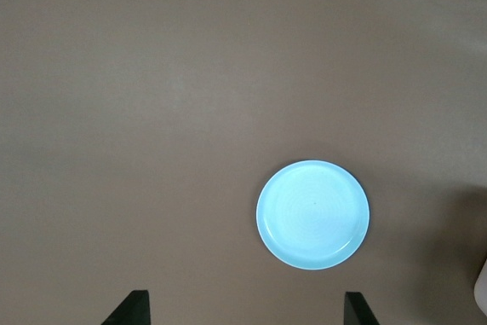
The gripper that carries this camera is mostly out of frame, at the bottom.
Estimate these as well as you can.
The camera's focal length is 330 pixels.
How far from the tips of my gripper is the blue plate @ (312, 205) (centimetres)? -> ~40.3 cm
